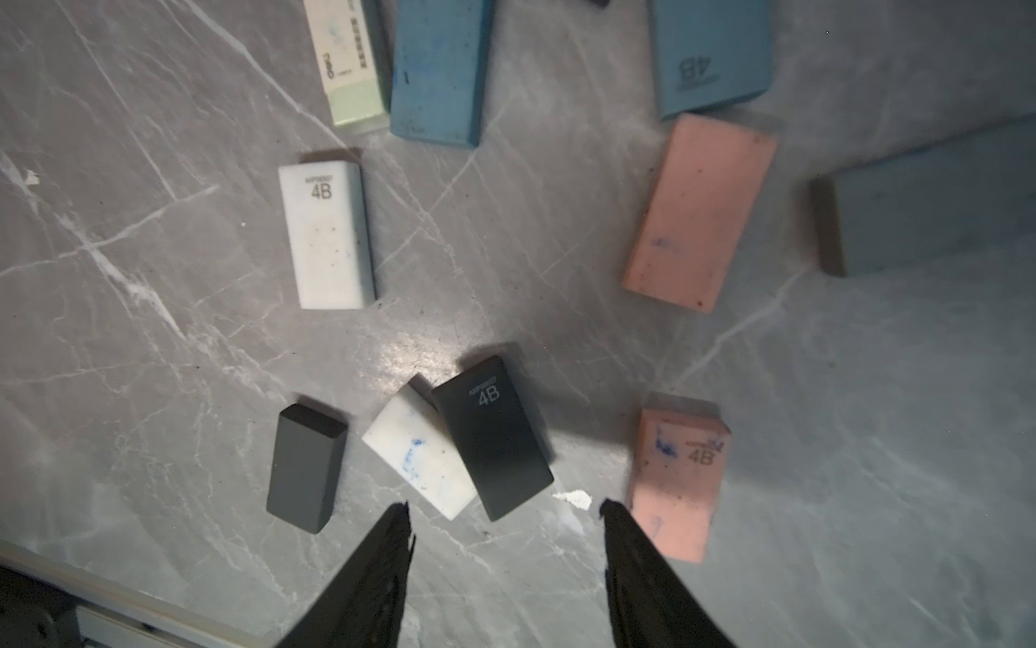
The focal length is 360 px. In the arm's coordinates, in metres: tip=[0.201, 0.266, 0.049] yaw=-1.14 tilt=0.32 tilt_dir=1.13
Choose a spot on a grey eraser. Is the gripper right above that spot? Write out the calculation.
Grey eraser: pixel (931, 214)
Where the gripper would land: (525, 464)
Error right in the image ≈ 0.097 m
Error up in the image ≈ 0.073 m
Image right, in the arm's axes = (cos(yaw), sin(yaw)) = (cos(-1.14), sin(-1.14)) = (0.418, -0.909)
Image up, in the arm's axes = (-sin(yaw), cos(yaw)) = (0.909, 0.418)
Move = error right × image right + error up × image up = 0.097 × (0.418, -0.909) + 0.073 × (0.909, 0.418) = (0.107, -0.058) m
New position = tip + move = (0.201, 0.266) + (0.107, -0.058) = (0.308, 0.208) m
Length of the move = √(0.107² + (-0.058)²) = 0.122 m
Lined up (within 0.02 m)? 0.122 ≥ 0.02, so no
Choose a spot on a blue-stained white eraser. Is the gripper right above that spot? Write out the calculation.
Blue-stained white eraser: pixel (420, 457)
Where the gripper would land: (525, 464)
Error right in the image ≈ -0.038 m
Error up in the image ≈ -0.004 m
Image right, in the arm's axes = (cos(yaw), sin(yaw)) = (cos(-1.14), sin(-1.14)) = (0.418, -0.909)
Image up, in the arm's axes = (-sin(yaw), cos(yaw)) = (0.909, 0.418)
Move = error right × image right + error up × image up = -0.038 × (0.418, -0.909) + (-0.004) × (0.909, 0.418) = (-0.020, 0.033) m
New position = tip + move = (0.201, 0.266) + (-0.020, 0.033) = (0.181, 0.299) m
Length of the move = √((-0.020)² + 0.033²) = 0.039 m
Lined up (within 0.02 m)? 0.039 ≥ 0.02, so no
